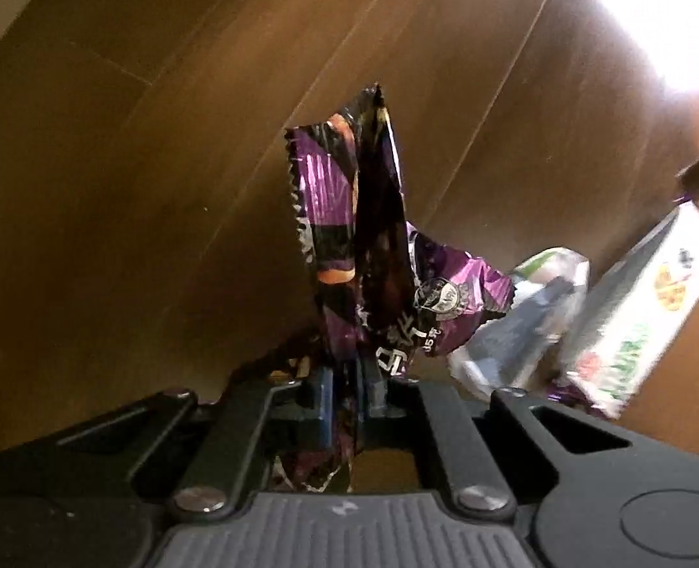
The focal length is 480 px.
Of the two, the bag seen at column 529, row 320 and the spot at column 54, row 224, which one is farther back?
The spot at column 54, row 224 is the more distant one.
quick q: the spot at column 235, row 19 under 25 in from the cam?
Yes.
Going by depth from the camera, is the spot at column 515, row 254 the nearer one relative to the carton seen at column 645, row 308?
No.
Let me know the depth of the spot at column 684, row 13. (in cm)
Its depth is about 35 cm.
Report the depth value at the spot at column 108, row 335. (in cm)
Roughly 35 cm.
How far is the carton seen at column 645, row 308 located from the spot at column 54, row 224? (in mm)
Just about 463 mm.
